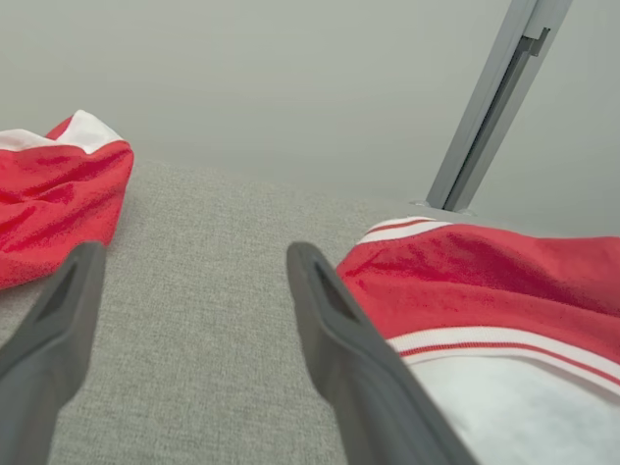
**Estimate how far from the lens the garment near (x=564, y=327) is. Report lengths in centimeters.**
around 23.3 centimeters

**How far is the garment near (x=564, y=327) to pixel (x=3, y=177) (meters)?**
around 0.304 meters

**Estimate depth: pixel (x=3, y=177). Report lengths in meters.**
around 0.262 meters

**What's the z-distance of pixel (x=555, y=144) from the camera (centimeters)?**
around 74.3 centimeters

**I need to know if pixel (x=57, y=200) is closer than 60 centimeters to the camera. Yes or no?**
yes

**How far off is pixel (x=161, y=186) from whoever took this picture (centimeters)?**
around 35.3 centimeters

